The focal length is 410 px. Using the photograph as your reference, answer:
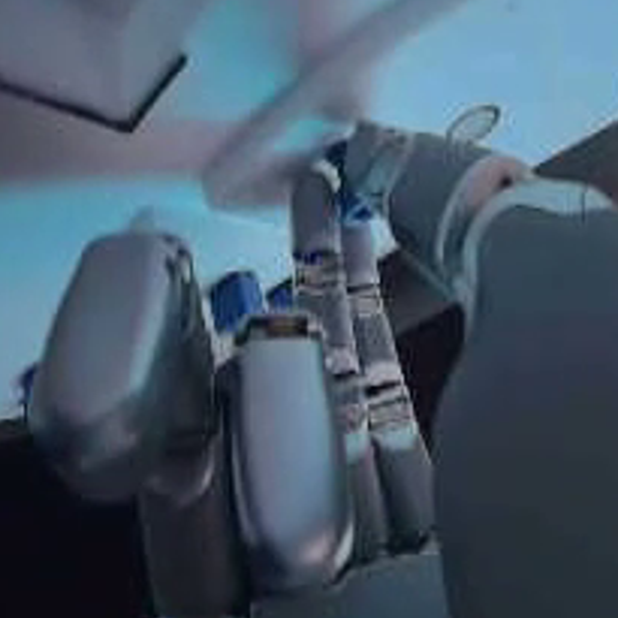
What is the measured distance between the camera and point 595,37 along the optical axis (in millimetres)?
110

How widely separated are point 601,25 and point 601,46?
0.016 m

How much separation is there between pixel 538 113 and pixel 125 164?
157 mm

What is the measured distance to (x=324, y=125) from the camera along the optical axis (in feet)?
0.373

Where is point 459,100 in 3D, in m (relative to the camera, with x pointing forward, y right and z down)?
(0.122, 0.047, -0.056)

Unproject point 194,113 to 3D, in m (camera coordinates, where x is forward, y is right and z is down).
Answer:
(0.102, -0.031, -0.039)

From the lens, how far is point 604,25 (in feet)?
0.341

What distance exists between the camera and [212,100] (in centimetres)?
10.0

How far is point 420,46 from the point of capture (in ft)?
0.310

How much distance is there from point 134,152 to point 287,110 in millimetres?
42

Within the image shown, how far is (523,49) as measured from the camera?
0.108 metres

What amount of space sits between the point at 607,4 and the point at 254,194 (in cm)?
13.1

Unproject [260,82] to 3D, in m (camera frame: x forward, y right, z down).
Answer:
(0.099, -0.014, -0.045)

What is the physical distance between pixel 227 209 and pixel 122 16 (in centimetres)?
8.5

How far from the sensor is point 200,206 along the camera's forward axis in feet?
0.454

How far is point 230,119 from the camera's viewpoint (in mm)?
108

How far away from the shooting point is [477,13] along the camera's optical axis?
0.088 meters
